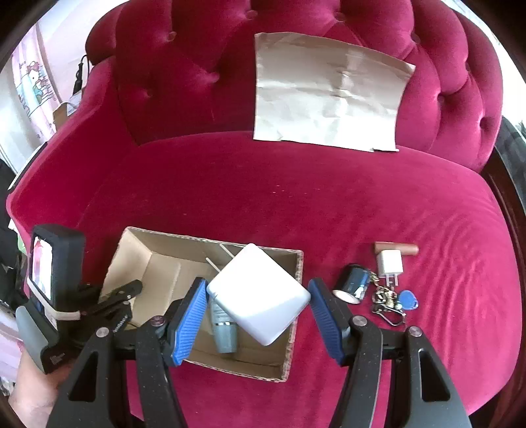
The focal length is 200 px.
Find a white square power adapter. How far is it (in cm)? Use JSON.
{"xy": [259, 292], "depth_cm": 10.6}
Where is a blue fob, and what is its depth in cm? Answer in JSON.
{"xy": [408, 299], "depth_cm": 20.1}
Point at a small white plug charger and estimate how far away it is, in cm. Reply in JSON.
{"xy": [390, 265], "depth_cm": 21.1}
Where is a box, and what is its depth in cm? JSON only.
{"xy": [157, 259], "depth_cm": 26.3}
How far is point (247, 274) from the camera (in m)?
0.11
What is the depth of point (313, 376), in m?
0.17
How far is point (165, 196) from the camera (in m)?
0.33
